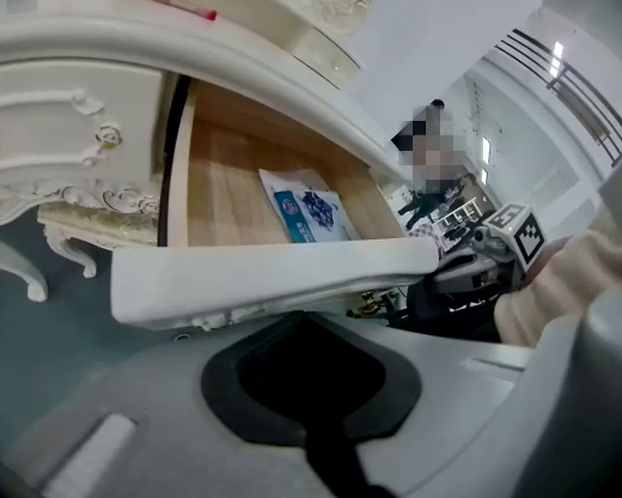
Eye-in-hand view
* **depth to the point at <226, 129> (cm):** 22
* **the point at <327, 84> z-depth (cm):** 31
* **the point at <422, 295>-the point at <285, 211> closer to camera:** point at <285, 211>
